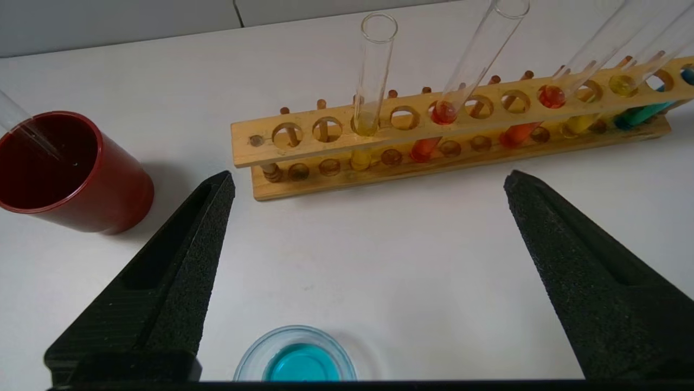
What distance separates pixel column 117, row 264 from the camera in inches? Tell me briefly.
The camera is 12.4 in from pixel column 117, row 264.
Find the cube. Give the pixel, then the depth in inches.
There isn't a cube in this view.
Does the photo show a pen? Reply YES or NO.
NO
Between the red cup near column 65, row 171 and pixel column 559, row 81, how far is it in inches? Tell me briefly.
~16.5 in
